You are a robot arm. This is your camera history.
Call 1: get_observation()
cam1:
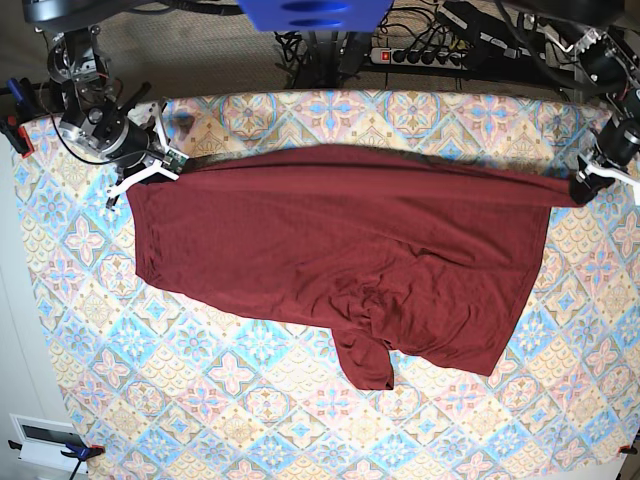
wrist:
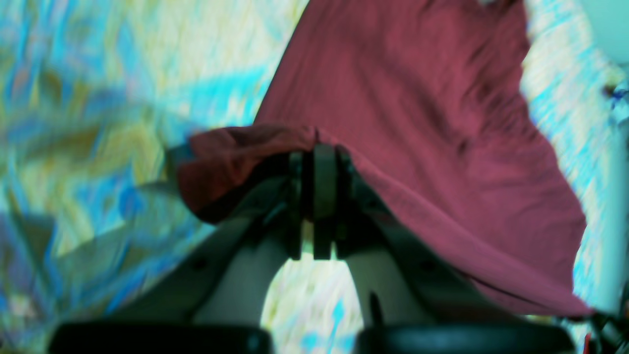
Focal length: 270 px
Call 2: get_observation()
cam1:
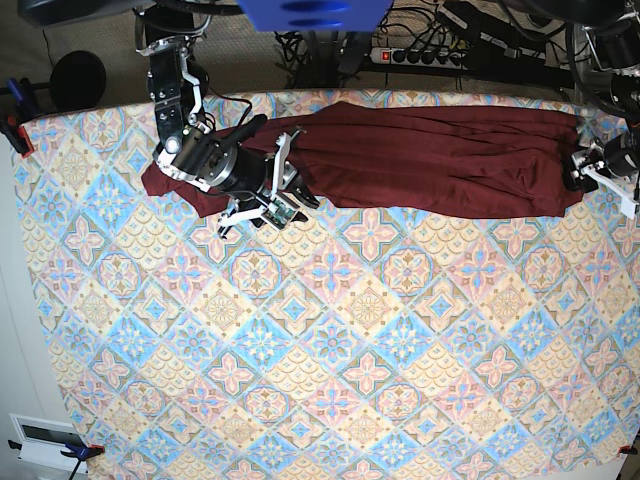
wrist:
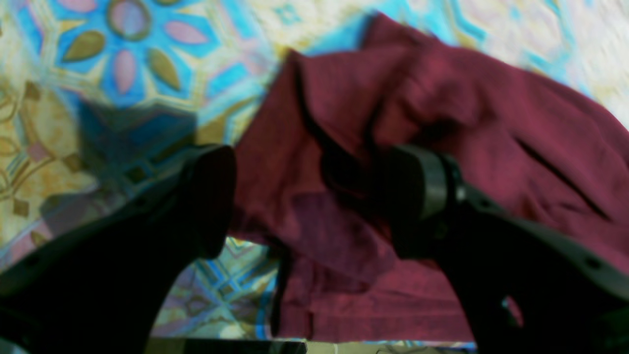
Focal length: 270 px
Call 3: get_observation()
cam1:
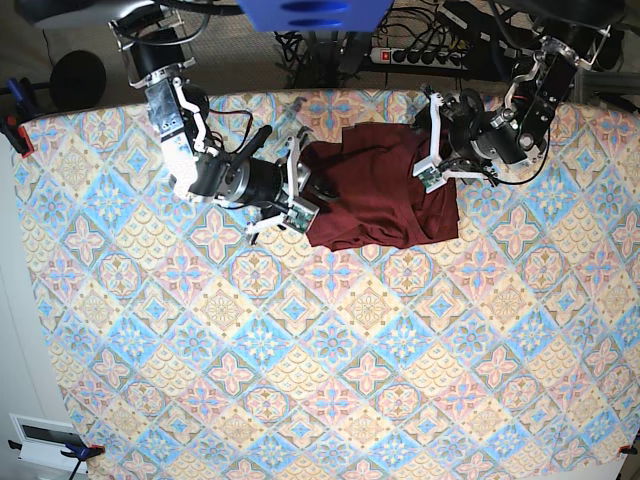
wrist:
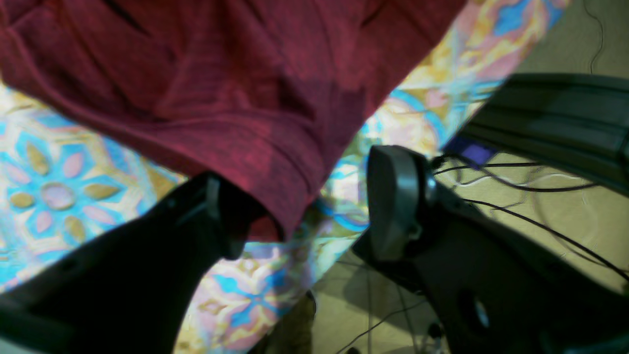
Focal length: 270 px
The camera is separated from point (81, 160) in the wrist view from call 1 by 14.7 cm.
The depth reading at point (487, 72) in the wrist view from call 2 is 14.0 cm.
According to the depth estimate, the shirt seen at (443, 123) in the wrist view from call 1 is 30.2 cm from the camera.
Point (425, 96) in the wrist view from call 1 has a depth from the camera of 28.6 cm.
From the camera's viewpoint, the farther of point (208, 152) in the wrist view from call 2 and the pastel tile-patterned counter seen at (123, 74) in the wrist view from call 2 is the pastel tile-patterned counter seen at (123, 74) in the wrist view from call 2.
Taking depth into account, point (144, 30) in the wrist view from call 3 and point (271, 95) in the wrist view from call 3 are 7.0 cm apart.
